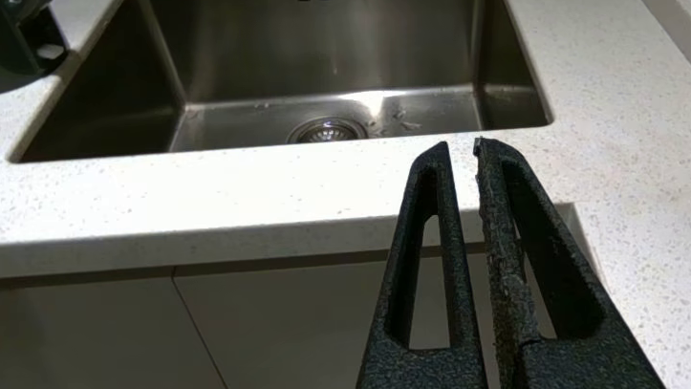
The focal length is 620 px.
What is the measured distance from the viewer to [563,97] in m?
0.580

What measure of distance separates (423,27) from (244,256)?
529 mm

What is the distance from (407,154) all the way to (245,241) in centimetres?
15.6

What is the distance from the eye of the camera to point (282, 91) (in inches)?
39.19

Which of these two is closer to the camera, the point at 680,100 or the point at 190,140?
the point at 680,100

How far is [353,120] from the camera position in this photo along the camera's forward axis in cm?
95.2

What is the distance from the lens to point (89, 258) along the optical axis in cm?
53.1

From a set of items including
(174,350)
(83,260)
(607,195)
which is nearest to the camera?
(607,195)

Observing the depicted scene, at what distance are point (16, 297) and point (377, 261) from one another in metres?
0.324

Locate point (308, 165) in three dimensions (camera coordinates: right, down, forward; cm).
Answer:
(-3.1, -2.5, 54.6)

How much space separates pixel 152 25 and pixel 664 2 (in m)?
0.689

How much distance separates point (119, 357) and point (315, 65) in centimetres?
50.8

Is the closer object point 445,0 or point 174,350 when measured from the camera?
point 174,350

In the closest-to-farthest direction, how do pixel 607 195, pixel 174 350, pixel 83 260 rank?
1. pixel 607 195
2. pixel 83 260
3. pixel 174 350

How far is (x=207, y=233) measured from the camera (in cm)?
51.1

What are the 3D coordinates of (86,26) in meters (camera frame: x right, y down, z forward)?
(-0.315, -0.208, 0.798)

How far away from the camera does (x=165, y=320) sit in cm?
61.8

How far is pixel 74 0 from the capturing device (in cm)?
85.3

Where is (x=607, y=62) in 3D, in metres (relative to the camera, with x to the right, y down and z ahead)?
(0.276, -0.139, 0.615)

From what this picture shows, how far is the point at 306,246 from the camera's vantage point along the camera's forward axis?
51.6 centimetres

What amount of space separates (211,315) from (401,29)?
0.517m

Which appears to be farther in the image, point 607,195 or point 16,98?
point 16,98

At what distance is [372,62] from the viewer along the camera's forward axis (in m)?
0.956
